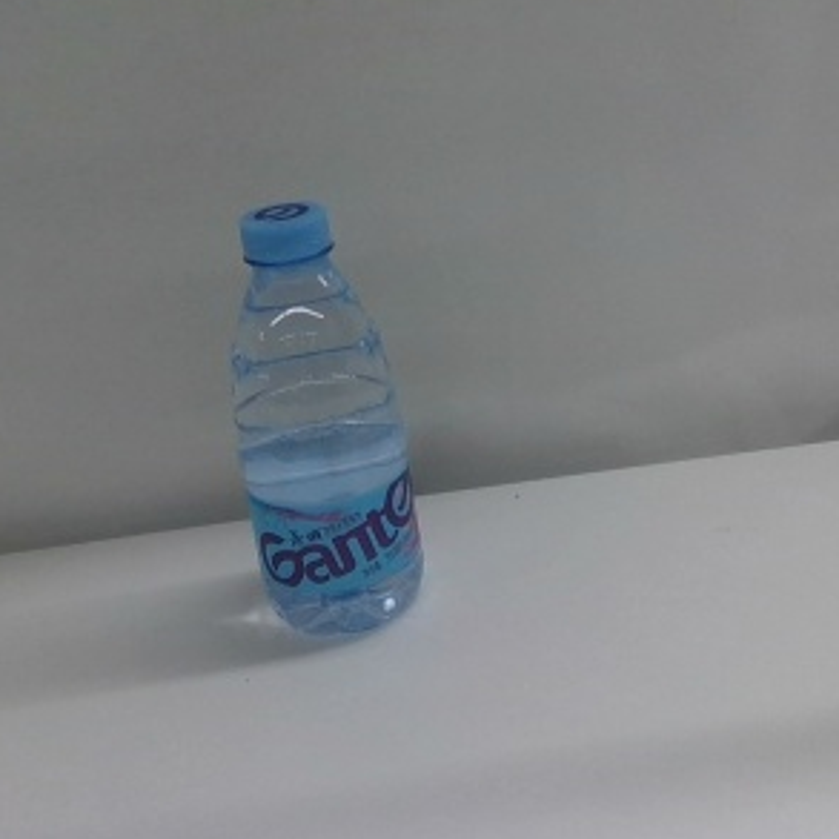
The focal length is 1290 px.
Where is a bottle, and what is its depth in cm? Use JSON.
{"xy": [322, 430], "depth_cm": 48.2}
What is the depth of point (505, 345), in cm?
61.5
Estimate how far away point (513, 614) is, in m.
0.508
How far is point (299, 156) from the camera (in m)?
0.575
